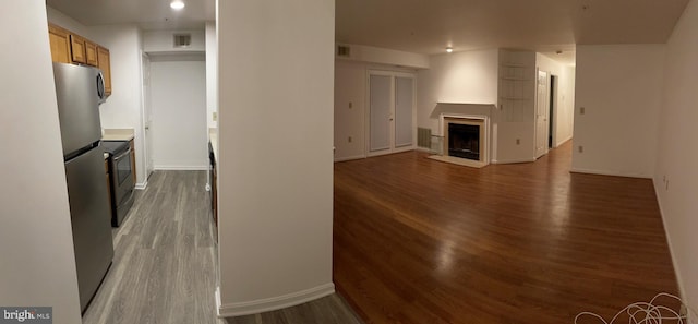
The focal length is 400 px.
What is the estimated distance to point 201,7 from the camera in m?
4.59

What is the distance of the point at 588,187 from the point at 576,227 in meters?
2.34

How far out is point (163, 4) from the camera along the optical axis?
4.50 meters

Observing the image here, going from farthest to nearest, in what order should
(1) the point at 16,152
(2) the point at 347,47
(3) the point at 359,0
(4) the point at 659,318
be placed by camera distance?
1. (2) the point at 347,47
2. (3) the point at 359,0
3. (4) the point at 659,318
4. (1) the point at 16,152

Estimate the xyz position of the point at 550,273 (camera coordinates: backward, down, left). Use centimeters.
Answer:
(-307, 85, -154)

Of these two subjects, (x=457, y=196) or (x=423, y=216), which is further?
(x=457, y=196)

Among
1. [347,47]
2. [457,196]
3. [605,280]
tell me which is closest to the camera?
[605,280]

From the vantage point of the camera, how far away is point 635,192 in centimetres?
577

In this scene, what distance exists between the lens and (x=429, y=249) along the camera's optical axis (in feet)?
11.6

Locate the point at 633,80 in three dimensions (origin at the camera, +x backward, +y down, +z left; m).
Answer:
(-6.71, -1.36, -4.74)

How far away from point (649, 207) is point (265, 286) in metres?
4.87

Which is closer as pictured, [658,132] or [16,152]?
[16,152]

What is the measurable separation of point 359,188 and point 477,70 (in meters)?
3.99

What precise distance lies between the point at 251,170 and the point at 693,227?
283cm

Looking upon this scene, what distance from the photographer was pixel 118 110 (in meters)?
5.75

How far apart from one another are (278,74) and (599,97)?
21.8 feet

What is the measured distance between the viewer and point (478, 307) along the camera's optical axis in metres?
2.58

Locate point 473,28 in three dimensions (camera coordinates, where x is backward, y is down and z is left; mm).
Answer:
(-5738, -1899, -1782)

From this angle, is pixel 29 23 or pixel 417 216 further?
pixel 417 216

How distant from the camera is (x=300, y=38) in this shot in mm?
2467

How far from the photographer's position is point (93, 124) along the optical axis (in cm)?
292

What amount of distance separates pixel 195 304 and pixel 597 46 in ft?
24.3

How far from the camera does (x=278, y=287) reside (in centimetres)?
258
